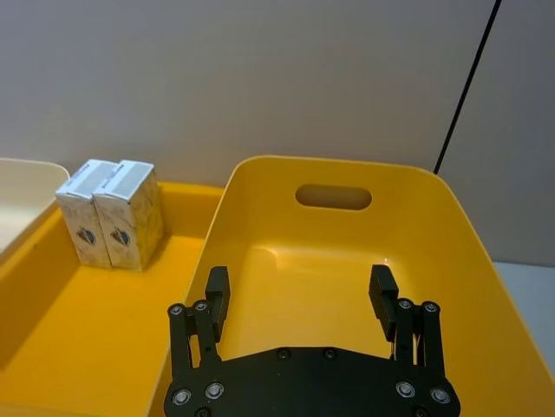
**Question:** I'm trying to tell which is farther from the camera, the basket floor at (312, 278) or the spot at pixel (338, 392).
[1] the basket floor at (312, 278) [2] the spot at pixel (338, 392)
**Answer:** 1

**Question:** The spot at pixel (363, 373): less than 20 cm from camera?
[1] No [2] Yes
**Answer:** 2

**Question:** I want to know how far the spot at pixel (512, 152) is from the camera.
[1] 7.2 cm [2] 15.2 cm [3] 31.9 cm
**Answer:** 3

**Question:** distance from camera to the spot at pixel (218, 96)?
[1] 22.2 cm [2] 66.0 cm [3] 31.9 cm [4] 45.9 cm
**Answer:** 3

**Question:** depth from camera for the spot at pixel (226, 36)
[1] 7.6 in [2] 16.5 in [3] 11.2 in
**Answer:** 3

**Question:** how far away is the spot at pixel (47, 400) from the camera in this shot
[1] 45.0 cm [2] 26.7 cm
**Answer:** 2

